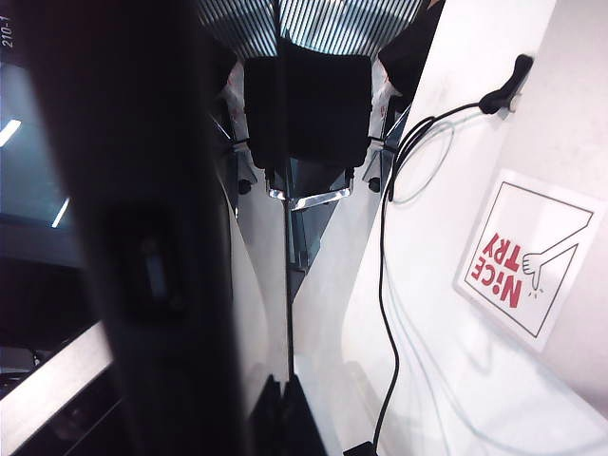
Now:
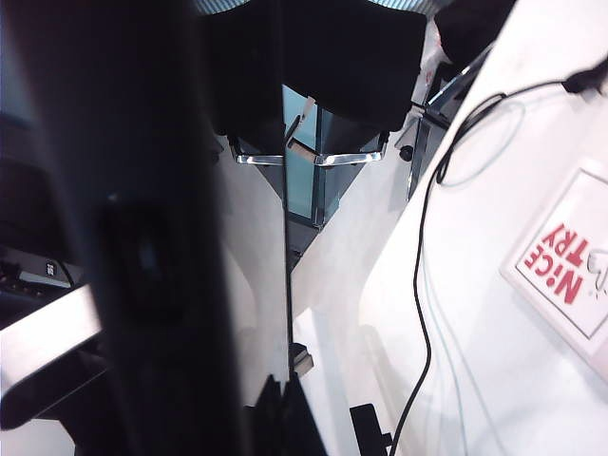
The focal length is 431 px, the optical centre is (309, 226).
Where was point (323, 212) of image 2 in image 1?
[306, 254]
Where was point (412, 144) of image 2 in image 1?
[379, 176]
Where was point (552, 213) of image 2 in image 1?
[487, 224]
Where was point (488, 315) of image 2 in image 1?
[453, 331]
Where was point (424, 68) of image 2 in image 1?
[377, 104]
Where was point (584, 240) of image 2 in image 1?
[517, 246]
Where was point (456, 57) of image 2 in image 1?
[403, 89]
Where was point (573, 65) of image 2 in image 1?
[485, 87]
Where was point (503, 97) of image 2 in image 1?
[433, 120]
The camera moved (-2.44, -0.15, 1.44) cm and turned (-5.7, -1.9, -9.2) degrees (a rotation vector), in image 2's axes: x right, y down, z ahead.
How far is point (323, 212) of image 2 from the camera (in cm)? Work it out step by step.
Match in image 1: (306, 254)
Lens distortion: small
With the camera's turn undone = (306, 254) rotated by (5.7, 1.9, 9.2) degrees = (319, 212)
Parallax in x = 319 − 323 = -4 px, too small to triangulate
Depth by eye ≈ 299.8 cm
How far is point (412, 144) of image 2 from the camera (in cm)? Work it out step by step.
Match in image 1: (379, 176)
Lens distortion: small
With the camera's turn undone = (379, 176) rotated by (5.7, 1.9, 9.2) degrees = (406, 145)
Parallax in x = 406 − 412 = -6 px, too small to triangulate
Depth by eye ≈ 185.0 cm
